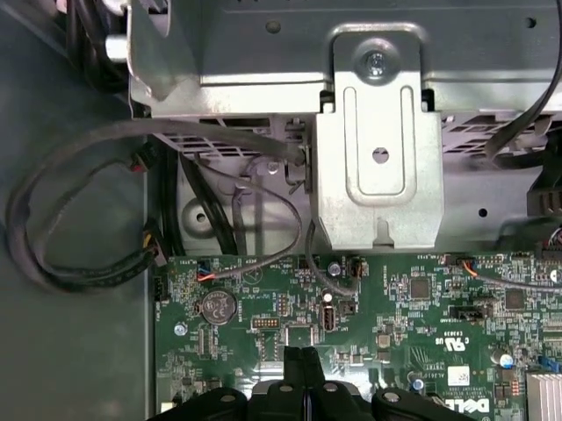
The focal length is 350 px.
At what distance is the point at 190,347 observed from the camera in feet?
0.69

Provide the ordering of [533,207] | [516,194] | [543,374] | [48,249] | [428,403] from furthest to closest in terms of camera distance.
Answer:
[516,194]
[543,374]
[533,207]
[48,249]
[428,403]

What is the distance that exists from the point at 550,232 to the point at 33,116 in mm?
276

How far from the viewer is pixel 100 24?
0.377ft

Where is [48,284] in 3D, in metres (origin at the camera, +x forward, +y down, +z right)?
(0.113, 0.023, -0.077)

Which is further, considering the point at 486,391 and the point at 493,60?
the point at 486,391

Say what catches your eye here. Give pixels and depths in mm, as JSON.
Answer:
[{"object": "metal bracket", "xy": [378, 158], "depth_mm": 134}]

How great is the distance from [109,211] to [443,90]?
0.511 feet

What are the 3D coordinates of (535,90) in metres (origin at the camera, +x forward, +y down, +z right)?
(0.135, -0.049, 0.100)

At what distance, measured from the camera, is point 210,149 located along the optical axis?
20.0 cm

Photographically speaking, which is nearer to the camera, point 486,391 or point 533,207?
point 533,207

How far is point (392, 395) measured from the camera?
102mm

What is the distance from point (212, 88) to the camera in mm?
135

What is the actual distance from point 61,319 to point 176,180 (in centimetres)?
12.0

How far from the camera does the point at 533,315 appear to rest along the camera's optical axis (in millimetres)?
210

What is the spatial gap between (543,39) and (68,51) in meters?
0.18

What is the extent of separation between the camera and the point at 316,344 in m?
0.21

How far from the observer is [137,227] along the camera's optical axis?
0.642 ft
